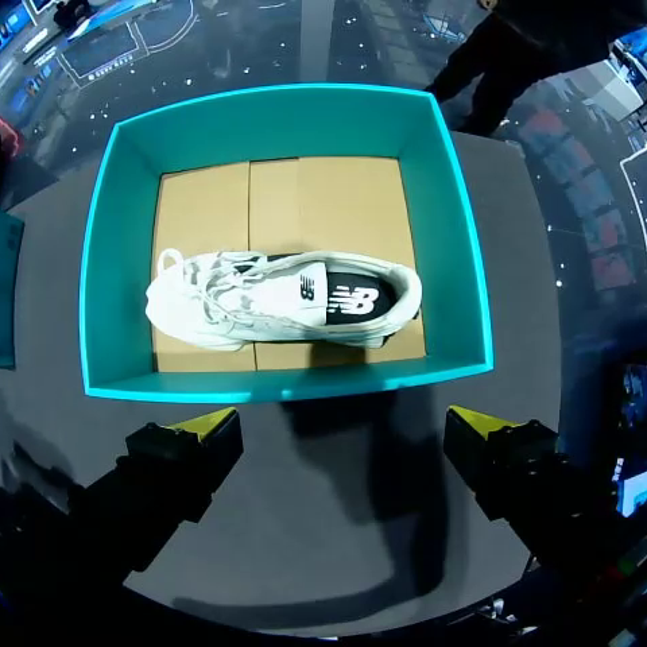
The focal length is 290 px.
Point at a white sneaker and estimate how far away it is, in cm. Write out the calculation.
Position in the image: (285, 298)
Edge pixels: (283, 341), (285, 255)
Size in pixels = √((285 - 283)² + (341 - 255)²) = 86 px
Actual size ≈ 7.5 cm
Depth = focal length · actual size / size in pixels = 290 · 7.5 / 86 = 25.3 cm
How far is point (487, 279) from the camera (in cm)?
38.3
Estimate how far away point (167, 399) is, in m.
0.185
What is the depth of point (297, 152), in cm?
34.3
